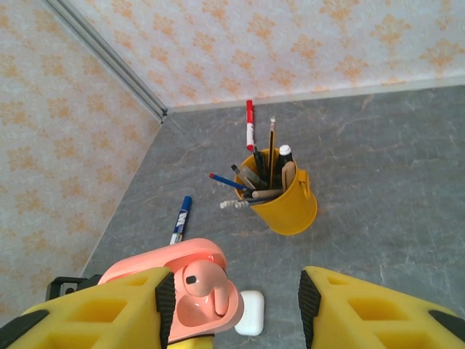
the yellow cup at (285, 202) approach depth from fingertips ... 258 mm
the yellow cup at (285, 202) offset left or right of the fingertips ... right by 66 mm
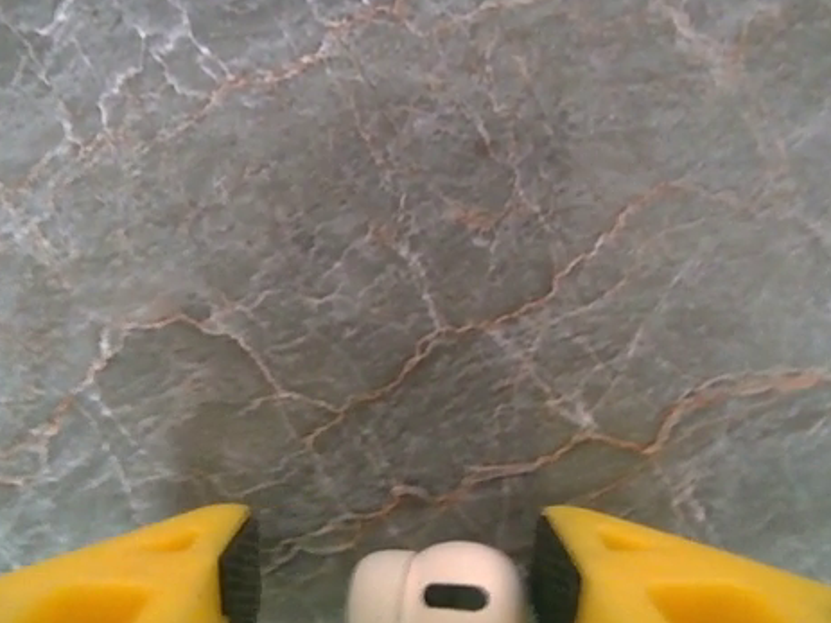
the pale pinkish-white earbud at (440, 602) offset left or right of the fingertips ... right by 5 mm
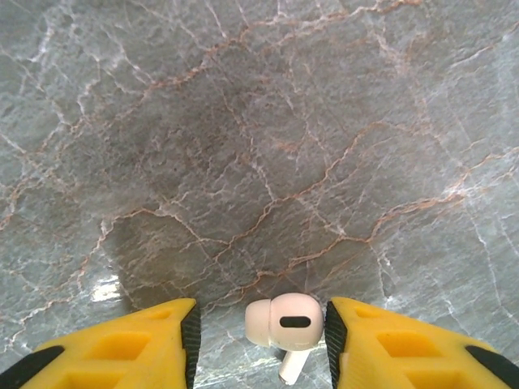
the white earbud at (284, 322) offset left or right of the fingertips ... right by 5 mm
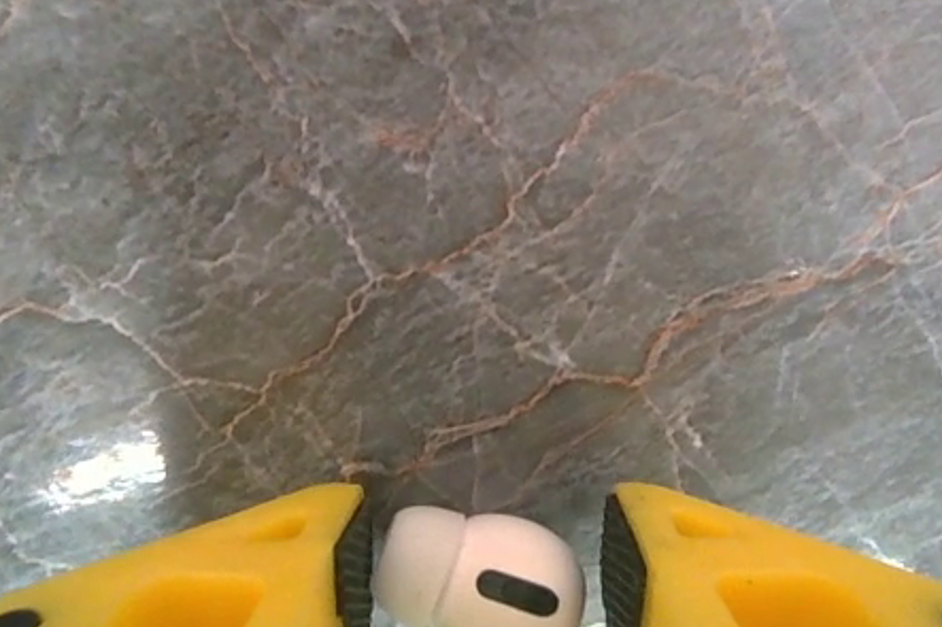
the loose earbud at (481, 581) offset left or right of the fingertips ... left by 1 mm
